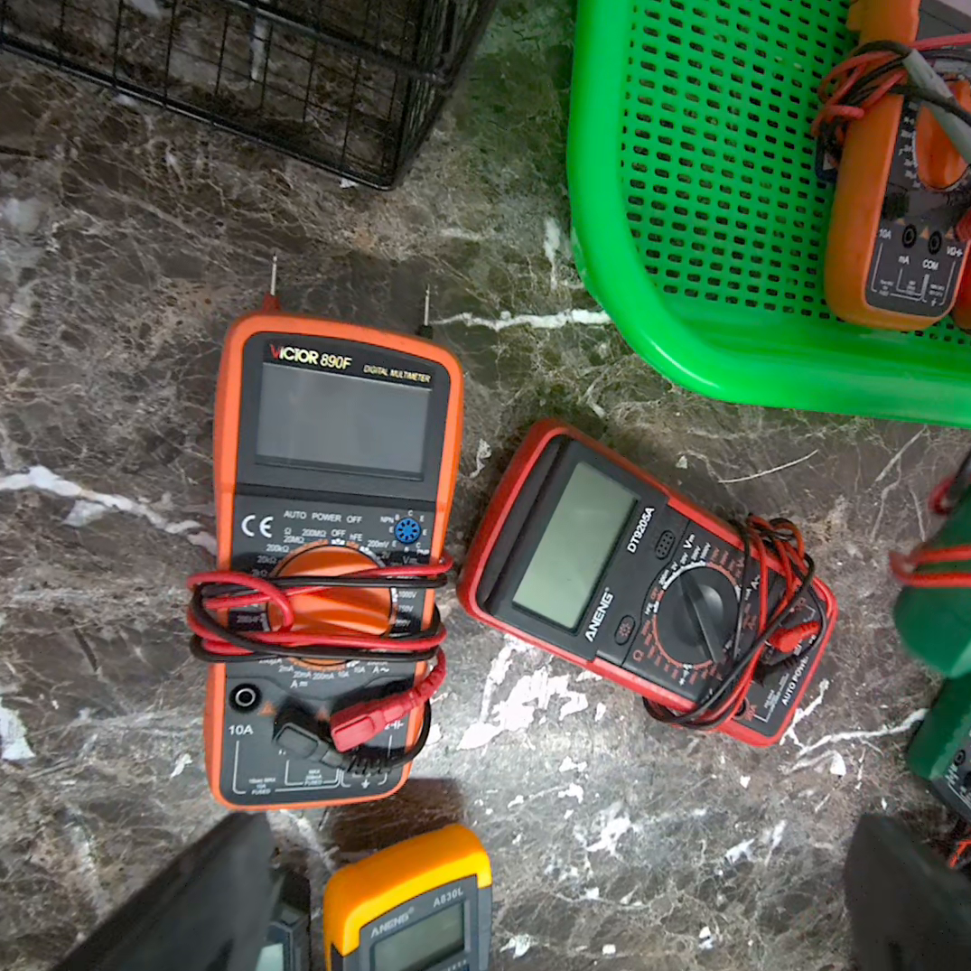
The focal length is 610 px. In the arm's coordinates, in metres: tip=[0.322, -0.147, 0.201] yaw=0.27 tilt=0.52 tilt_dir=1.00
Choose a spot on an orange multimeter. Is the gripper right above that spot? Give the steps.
Orange multimeter: at (340, 402)
Where the gripper would land: (407, 600)
Gap right in the picture ≈ -0.021 m
Gap up in the picture ≈ 0.068 m
Picture right, in the arm's axes = (cos(yaw), sin(yaw)) = (cos(0.27), sin(0.27)) = (0.964, 0.267)
Picture up, in the arm's axes = (-sin(yaw), cos(yaw)) = (-0.267, 0.964)
Move = gap right × picture right + gap up × picture up = -0.021 × (0.964, 0.267) + 0.068 × (-0.267, 0.964) = (-0.038, 0.060) m
Target = tip + move = (0.322, -0.147) + (-0.038, 0.060) = (0.284, -0.087) m
Length of the move = √((-0.038)² + 0.060²) = 0.071 m
Lined up (within 0.02 m)? 0.071 ≥ 0.02, so no
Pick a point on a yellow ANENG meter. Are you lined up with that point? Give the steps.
Yellow ANENG meter: at (406, 902)
Where the gripper would land: (407, 600)
Gap right in the picture ≈ -0.003 m
Gap up in the picture ≈ -0.120 m
Picture right, in the arm's axes = (cos(yaw), sin(yaw)) = (cos(0.27), sin(0.27)) = (0.964, 0.267)
Picture up, in the arm's axes = (-sin(yaw), cos(yaw)) = (-0.267, 0.964)
Move = gap right × picture right + gap up × picture up = -0.003 × (0.964, 0.267) + (-0.120) × (-0.267, 0.964) = (0.029, -0.116) m
Target = tip + move = (0.322, -0.147) + (0.029, -0.116) = (0.351, -0.263) m
Length of the move = √(0.029² + (-0.116)²) = 0.120 m
Lined up (within 0.02 m)? 0.120 ≥ 0.02, so no
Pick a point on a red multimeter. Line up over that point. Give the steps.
Red multimeter: at (605, 571)
Where the gripper would land: (407, 600)
Gap right in the picture ≈ 0.085 m
Gap up in the picture ≈ 0.001 m
Picture right, in the arm's axes = (cos(yaw), sin(yaw)) = (cos(0.27), sin(0.27)) = (0.964, 0.267)
Picture up, in the arm's axes = (-sin(yaw), cos(yaw)) = (-0.267, 0.964)
Move = gap right × picture right + gap up × picture up = 0.085 × (0.964, 0.267) + 0.001 × (-0.267, 0.964) = (0.082, 0.024) m
Target = tip + move = (0.322, -0.147) + (0.082, 0.024) = (0.404, -0.123) m
Length of the move = √(0.082² + 0.024²) = 0.085 m
Already lined up (within 0.02 m)? 0.085 ≥ 0.02, so no
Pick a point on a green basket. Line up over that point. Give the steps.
Green basket: at (707, 44)
Where the gripper would land: (407, 600)
Gap right in the picture ≈ 0.141 m
Gap up in the picture ≈ 0.217 m
Picture right, in the arm's axes = (cos(yaw), sin(yaw)) = (cos(0.27), sin(0.27)) = (0.964, 0.267)
Picture up, in the arm's axes = (-sin(yaw), cos(yaw)) = (-0.267, 0.964)
Move = gap right × picture right + gap up × picture up = 0.141 × (0.964, 0.267) + 0.217 × (-0.267, 0.964) = (0.078, 0.247) m
Target = tip + move = (0.322, -0.147) + (0.078, 0.247) = (0.400, 0.100) m
Length of the move = √(0.078² + 0.247²) = 0.259 m
Already lined up (within 0.02 m)? 0.259 ≥ 0.02, so no
